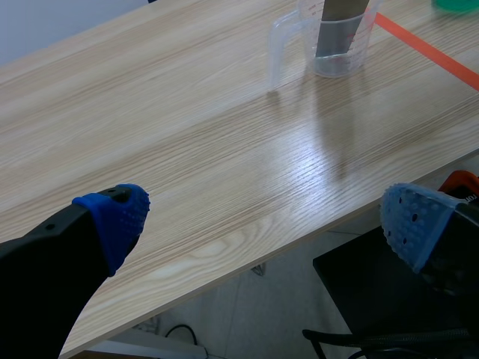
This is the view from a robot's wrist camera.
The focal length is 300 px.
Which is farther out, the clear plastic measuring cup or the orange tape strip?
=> the orange tape strip
